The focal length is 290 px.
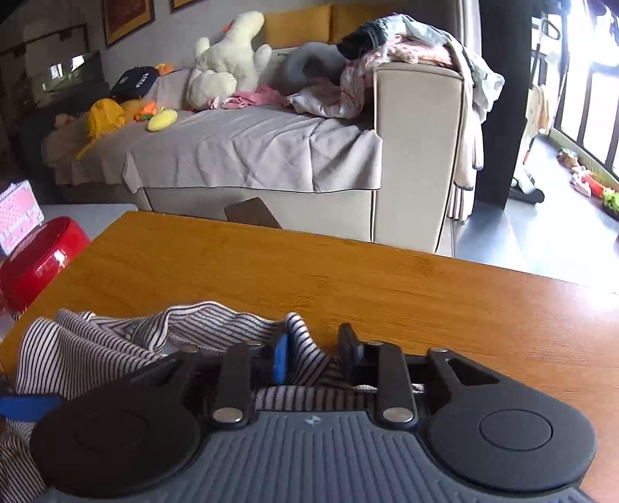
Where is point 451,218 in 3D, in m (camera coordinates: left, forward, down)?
(-0.605, 1.153, -0.200)

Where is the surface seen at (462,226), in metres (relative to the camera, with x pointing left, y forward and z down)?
(-0.647, 1.127, -0.164)

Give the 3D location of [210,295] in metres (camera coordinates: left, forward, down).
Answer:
(0.076, 0.203, 0.023)

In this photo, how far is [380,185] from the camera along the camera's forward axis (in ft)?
2.532

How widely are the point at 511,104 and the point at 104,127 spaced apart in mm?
2178

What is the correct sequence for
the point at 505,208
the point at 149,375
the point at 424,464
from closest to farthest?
the point at 424,464 < the point at 149,375 < the point at 505,208

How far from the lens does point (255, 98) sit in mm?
1118

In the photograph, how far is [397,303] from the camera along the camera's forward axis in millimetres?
186

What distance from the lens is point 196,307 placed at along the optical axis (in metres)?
0.149

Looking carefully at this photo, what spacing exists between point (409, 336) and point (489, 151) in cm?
123.3

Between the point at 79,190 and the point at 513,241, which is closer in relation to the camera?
the point at 513,241

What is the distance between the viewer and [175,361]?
79 mm

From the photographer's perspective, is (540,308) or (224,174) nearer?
(540,308)

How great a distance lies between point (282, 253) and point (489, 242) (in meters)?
1.104

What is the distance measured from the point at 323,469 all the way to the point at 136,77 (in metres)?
2.191

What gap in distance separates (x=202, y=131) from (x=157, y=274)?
0.929m

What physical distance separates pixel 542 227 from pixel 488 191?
35.9 cm

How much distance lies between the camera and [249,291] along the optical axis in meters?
0.204

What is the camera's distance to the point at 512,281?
18.9 centimetres

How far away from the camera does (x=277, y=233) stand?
254mm

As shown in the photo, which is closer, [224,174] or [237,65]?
[224,174]

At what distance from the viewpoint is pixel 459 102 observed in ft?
1.887

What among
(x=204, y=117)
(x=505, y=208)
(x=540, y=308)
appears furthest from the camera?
(x=505, y=208)
